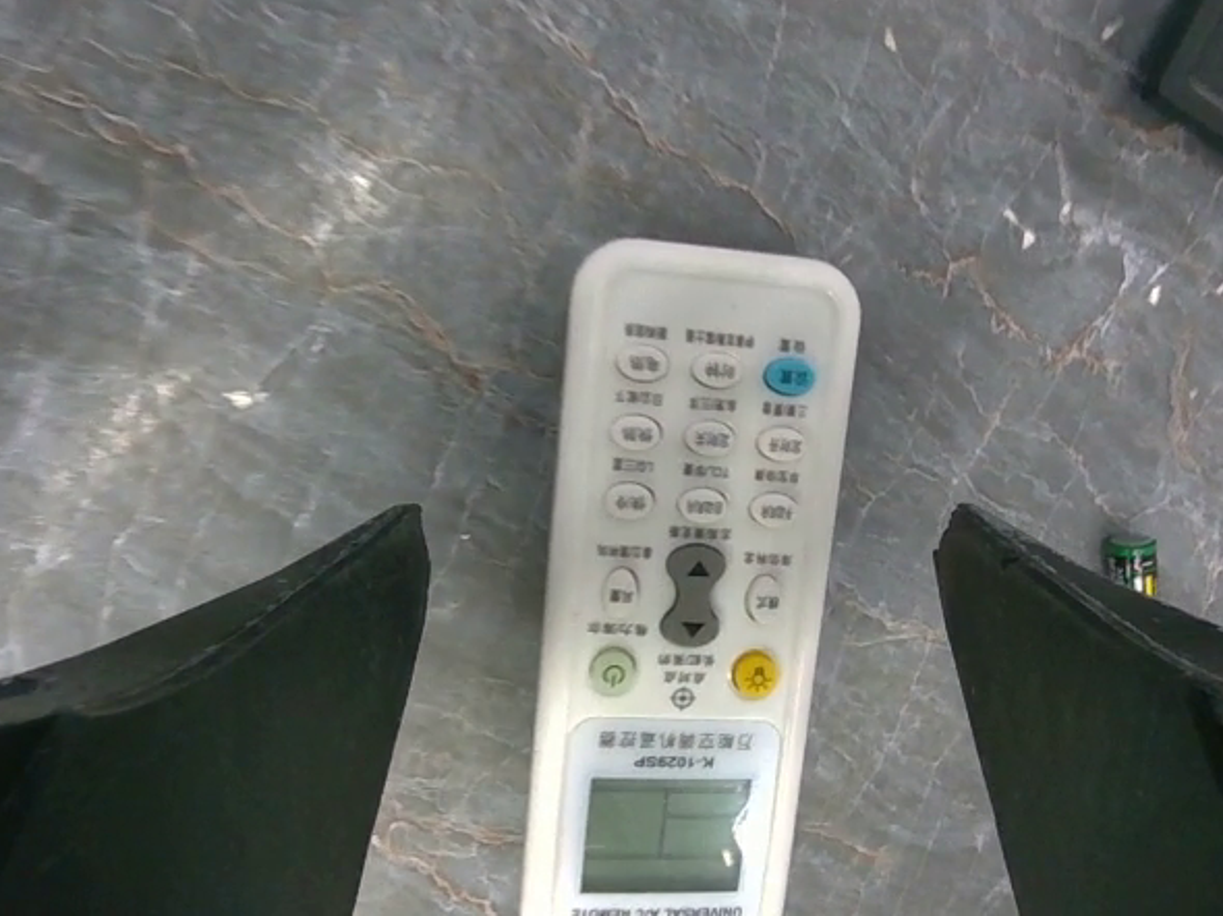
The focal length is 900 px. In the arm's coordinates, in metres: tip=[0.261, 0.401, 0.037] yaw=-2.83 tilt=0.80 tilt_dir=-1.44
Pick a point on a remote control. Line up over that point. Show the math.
Remote control: pixel (712, 330)
Where the gripper would land: (680, 520)
Offset right in the image ≈ 0.006 m
Offset up in the image ≈ 0.031 m
Image right, in the arm's axes = (cos(yaw), sin(yaw)) = (cos(-2.83), sin(-2.83)) = (-0.952, -0.307)
Image up, in the arm's axes = (-sin(yaw), cos(yaw)) = (0.307, -0.952)
Move = offset right · image right + offset up · image up = 0.006 · (-0.952, -0.307) + 0.031 · (0.307, -0.952) = (0.004, -0.031) m
Target = tip + move = (0.261, 0.401) + (0.004, -0.031) = (0.265, 0.370) m
Distance to move = √(0.004² + (-0.031)²) = 0.031 m
Lined up before the move (within 0.02 m)? 0.031 ≥ 0.02, so no
